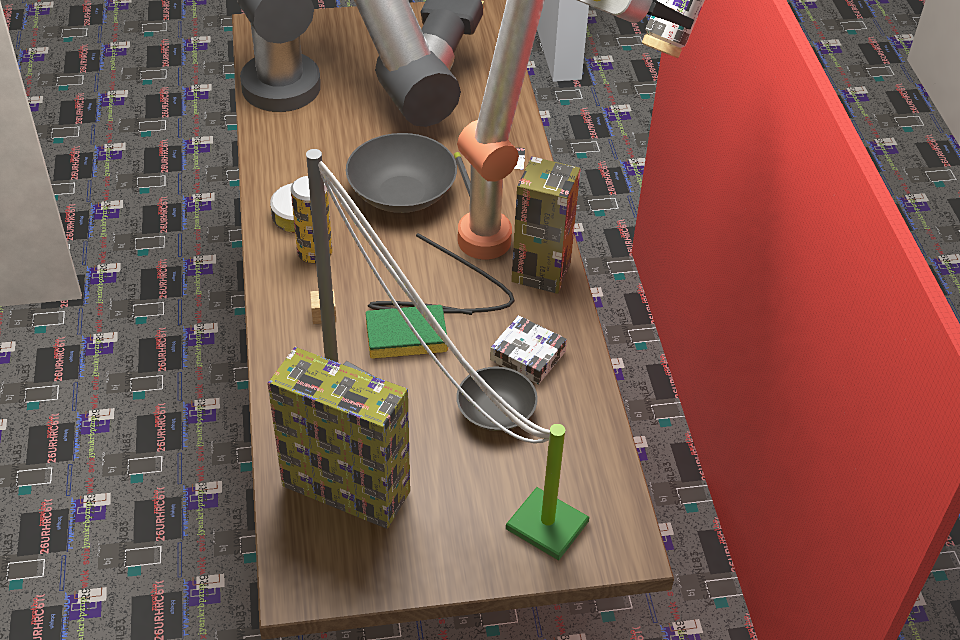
[INFO] nearer item, the surface at [410, 176] vs the bowl at [506, 388]: bowl at [506, 388]
[INFO] 3D dist the box at [544, 224] to the sponge at [399, 336] (meters): 0.26
[INFO] the surface at [799, 234] z distance from camera (meters): 2.01
[INFO] depth of the surface at [466, 218] (meters): 2.03
